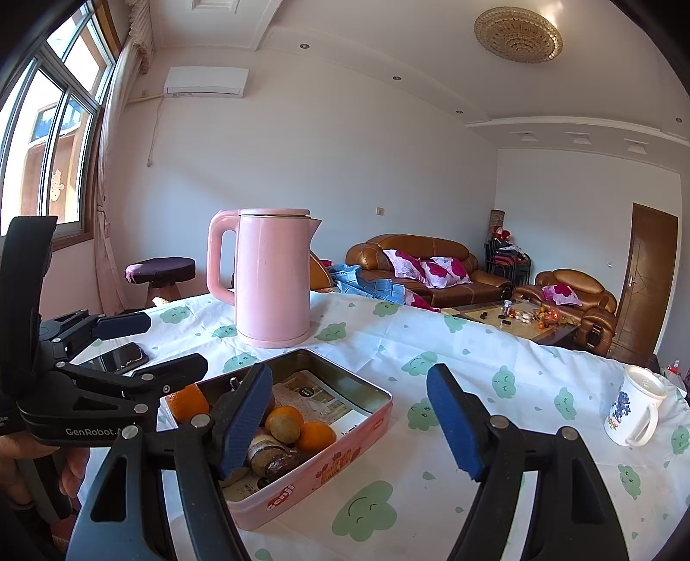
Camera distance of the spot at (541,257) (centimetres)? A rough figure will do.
approx. 336cm
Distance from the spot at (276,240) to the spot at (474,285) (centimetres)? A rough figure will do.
approx. 301cm
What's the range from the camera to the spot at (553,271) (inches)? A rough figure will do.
approx. 117in
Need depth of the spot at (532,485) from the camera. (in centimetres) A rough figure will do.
approx. 17cm
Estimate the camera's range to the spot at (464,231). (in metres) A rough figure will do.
approx. 3.75m
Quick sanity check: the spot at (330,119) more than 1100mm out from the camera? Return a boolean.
true
